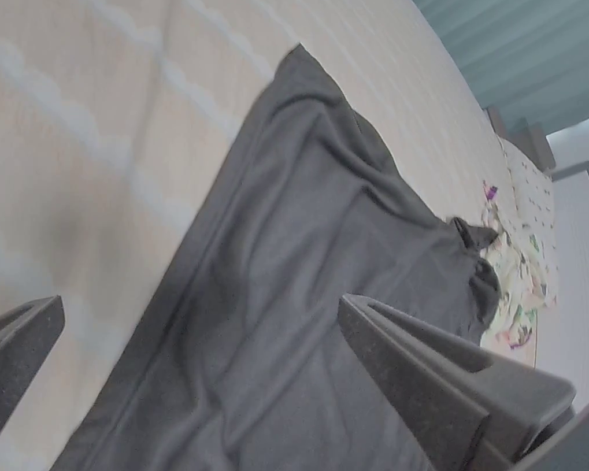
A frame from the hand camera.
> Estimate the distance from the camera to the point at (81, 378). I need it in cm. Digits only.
11.5
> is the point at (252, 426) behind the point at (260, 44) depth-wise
no
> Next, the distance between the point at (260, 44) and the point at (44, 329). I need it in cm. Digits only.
26.4
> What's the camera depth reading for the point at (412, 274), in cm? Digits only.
34.8
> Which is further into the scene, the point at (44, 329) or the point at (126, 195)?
point at (126, 195)
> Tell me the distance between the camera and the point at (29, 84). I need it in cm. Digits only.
9.8
